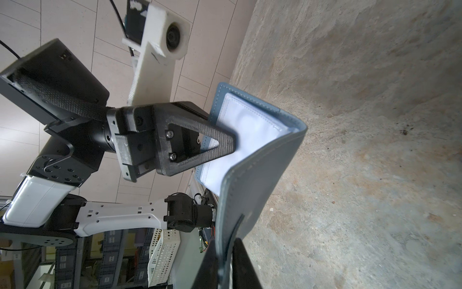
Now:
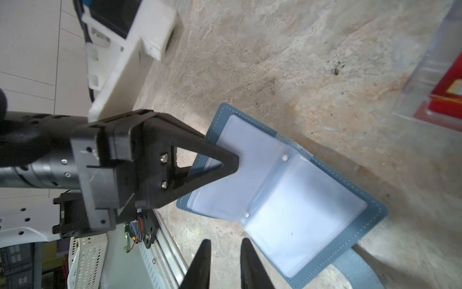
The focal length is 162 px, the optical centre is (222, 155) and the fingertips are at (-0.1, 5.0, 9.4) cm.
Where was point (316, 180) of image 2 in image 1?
[383, 219]
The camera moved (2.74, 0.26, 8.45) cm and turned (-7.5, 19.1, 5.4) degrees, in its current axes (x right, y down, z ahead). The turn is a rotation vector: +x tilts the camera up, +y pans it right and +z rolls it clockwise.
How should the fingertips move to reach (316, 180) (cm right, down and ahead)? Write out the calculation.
In image 1: (383, 219)
Lens distortion: small
Without the rotation = (383, 219) rotated by (7.5, -19.1, -5.4) degrees = (300, 175)
Shift in x = 300 − 316 = -16 px
Pixels from centre = 300 − 222 = 78 px
Depth = (focal length × move right − pixels from centre × move ahead) / shift = (162 × 2.74 − 78 × 8.45) / (-16) = (443.88 − 659.1) / (-16) = -215.22 / (-16) = 13.5 cm
Right of the camera = (x − centre x) × depth / focal length = (316 − 222) × 13.5 / 162 = 7.8 cm
Down from the camera = (y − centre y) × depth / focal length = (180 − 155) × 13.5 / 162 = 2.1 cm
Offset = (right, down, depth) − fingertips = (7.8, 2.1, 13.5) − (-0.1, 5.0, 9.4) = (7.9, -2.9, 4.1) cm
Would the fingertips close on that exact spot? no
